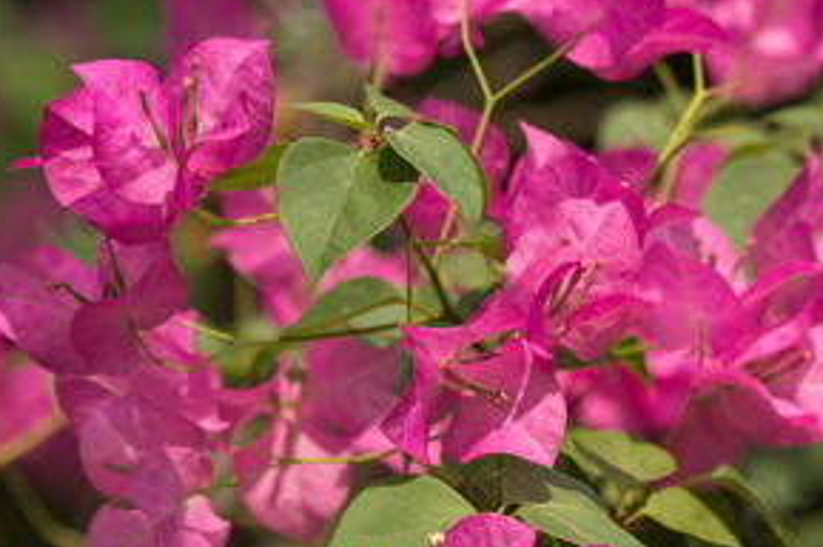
**Question:** Give me a length estimate for the thin stem seen at x=431, y=272.
[A] 0.5 in
[B] 1.1 in
**Answer:** B

**Question:** Is the shaded leaf seen at x=337, y=198's width under 2 in?
[A] No
[B] Yes
**Answer:** B

**Question:** How far off is the shaded leaf seen at x=337, y=198 from whoever took this picture?
[A] 19.6 in
[B] 31.2 in
**Answer:** A

**Question:** How far back from the lens is the thin stem seen at x=431, y=272?
[A] 33.5 in
[B] 13.3 in
[C] 8.4 in
[D] 21.1 in
**Answer:** D

